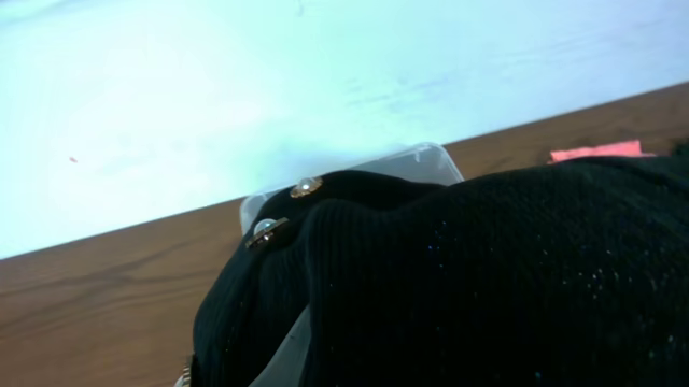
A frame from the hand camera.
Next: the spot at pixel x=124, y=154 or the spot at pixel x=661, y=42, which is closer to the camera? The spot at pixel x=124, y=154
What's the distance to the spot at pixel x=294, y=144 from the camera position? 55.7 cm
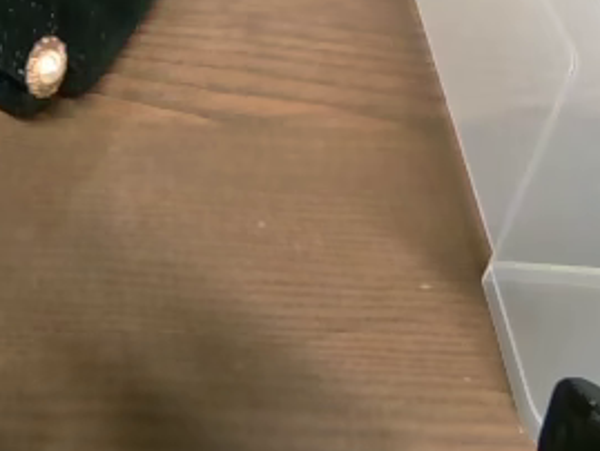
What's the distance to the spot at pixel x=413, y=324 from the camera position? 27.2 cm
